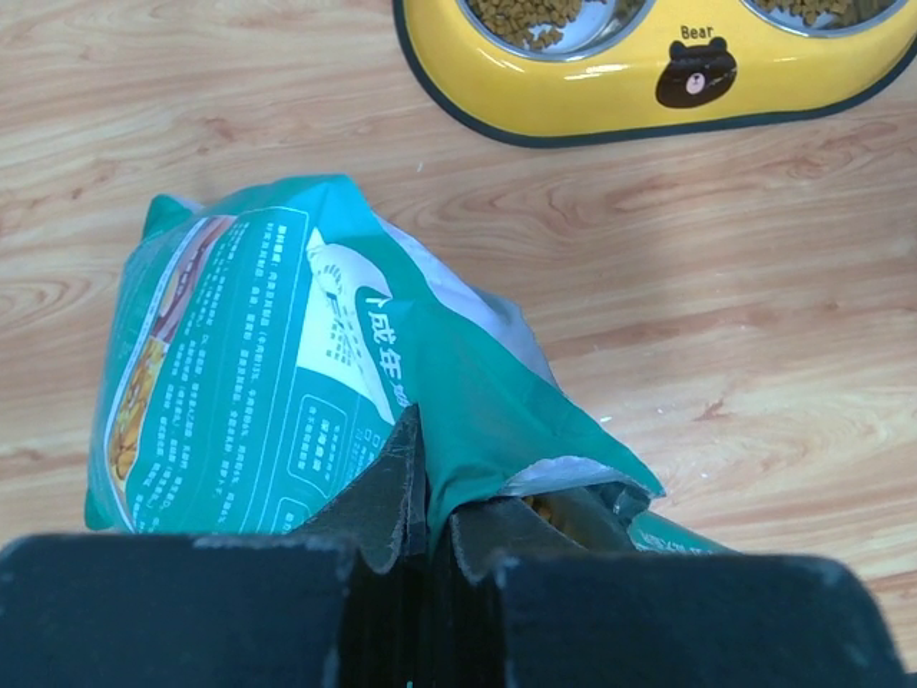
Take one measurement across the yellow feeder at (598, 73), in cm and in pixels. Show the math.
Physical size ≈ 33.5 cm
Endpoints: (416, 73), (899, 73)
Size in pixels = 899 - 416 = 483 px
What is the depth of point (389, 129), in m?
0.438
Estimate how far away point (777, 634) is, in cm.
3.2
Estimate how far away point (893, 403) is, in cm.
42.9
